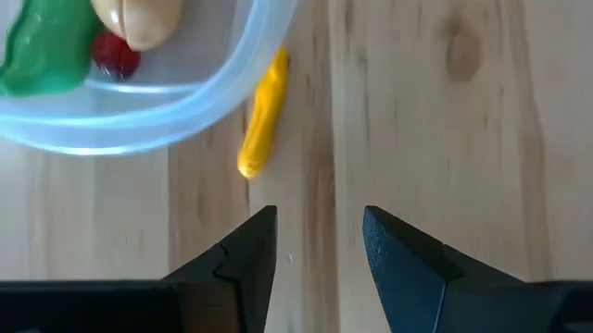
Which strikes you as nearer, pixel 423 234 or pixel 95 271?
pixel 423 234

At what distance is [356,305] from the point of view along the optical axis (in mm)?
147

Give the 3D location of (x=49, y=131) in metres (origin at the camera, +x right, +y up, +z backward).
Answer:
(-0.140, 0.021, -0.166)

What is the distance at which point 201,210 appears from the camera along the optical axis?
0.159 meters

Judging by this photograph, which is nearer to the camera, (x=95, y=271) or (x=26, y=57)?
(x=26, y=57)

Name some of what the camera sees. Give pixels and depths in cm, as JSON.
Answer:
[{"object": "yellow strip", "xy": [261, 117], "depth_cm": 15.3}]

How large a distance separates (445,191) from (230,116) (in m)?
0.117

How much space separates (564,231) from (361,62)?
13.0 cm

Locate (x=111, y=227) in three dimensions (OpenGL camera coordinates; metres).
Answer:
(-0.103, -0.032, -0.164)

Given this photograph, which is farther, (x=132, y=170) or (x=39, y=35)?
(x=132, y=170)

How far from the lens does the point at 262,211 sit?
0.327ft

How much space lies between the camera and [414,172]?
0.493ft

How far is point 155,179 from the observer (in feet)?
0.533

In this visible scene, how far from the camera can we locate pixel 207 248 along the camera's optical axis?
0.157m

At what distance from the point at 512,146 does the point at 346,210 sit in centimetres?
9.1

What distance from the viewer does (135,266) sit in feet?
0.528

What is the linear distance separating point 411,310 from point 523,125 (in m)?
0.129

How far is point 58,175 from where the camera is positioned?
169 millimetres
